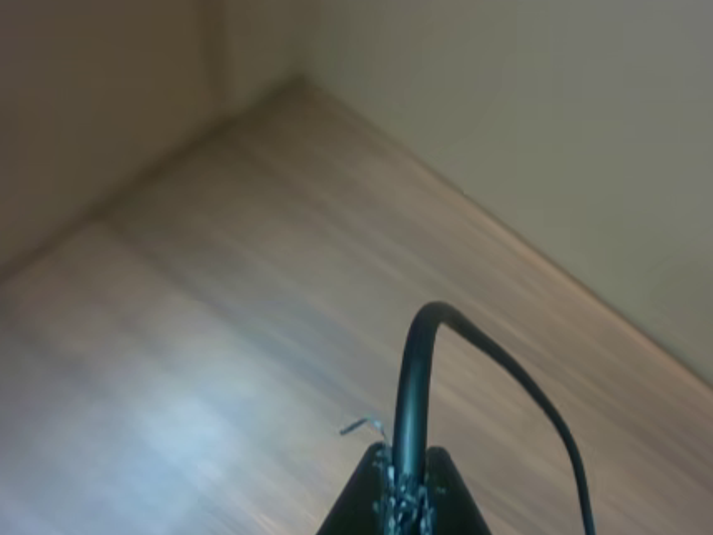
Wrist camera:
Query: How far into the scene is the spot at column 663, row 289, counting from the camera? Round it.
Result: 49cm
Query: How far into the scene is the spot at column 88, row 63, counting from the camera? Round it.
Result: 43cm
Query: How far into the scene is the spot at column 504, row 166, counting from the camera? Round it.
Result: 52cm
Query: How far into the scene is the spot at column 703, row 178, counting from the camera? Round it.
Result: 39cm
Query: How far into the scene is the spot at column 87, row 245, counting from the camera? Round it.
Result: 51cm
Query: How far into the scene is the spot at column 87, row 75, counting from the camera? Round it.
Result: 43cm
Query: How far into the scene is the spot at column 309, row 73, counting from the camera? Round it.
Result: 62cm
